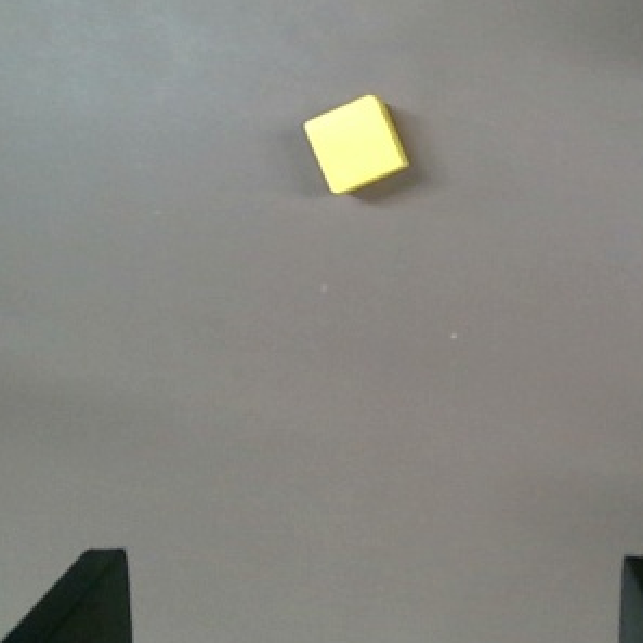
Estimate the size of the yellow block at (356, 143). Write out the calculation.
Actual size ≈ 5.3 cm
Opposite edges: (319, 159), (395, 127)
Size in the image = √((395 − 319)² + (159 − 127)²) = 82 px
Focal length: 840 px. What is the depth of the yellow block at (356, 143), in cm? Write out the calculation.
Distance from the camera = focal length × actual size ÷ size in the image = 840 × 5.3 ÷ 82 = 54.3 cm
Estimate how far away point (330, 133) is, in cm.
53.7
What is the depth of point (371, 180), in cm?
54.0
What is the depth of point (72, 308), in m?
0.608
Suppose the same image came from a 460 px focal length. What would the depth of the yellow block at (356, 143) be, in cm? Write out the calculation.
Distance from the camera = focal length × actual size ÷ size in the image = 460 × 5.3 ÷ 82 = 29.7 cm
